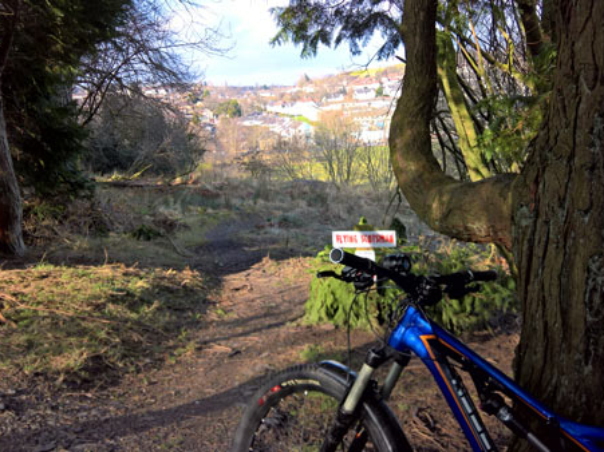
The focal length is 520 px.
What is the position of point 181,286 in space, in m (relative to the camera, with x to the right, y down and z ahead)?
(-1.64, 0.83, 7.13)

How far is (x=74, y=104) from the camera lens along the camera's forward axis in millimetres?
10482

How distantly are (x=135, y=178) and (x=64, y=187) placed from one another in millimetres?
7279

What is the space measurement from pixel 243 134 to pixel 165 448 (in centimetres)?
3365

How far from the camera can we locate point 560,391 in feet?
5.83

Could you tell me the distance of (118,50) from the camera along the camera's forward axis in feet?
31.4

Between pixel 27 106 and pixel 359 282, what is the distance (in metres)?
8.83

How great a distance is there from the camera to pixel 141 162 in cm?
1820

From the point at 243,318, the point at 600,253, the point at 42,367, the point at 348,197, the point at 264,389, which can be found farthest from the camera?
the point at 348,197

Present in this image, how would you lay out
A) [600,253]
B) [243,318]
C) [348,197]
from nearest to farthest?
1. [600,253]
2. [243,318]
3. [348,197]

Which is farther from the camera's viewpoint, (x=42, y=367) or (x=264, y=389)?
(x=42, y=367)

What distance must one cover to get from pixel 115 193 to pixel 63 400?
37.8 ft

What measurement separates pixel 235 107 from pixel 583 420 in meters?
42.0

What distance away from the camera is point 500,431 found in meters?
3.16

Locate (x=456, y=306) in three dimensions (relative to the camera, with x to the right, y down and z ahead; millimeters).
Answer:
(1470, 773, 4858)

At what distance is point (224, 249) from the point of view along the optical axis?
1117 centimetres

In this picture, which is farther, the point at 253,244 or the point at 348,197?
the point at 348,197

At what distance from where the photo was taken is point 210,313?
637cm

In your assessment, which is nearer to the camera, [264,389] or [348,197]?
[264,389]

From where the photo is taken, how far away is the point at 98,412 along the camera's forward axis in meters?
3.67

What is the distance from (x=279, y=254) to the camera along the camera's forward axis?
1008 cm

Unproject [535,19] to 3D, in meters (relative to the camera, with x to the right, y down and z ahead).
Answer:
(2.08, -1.85, 4.50)

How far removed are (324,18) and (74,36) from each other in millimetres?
4356
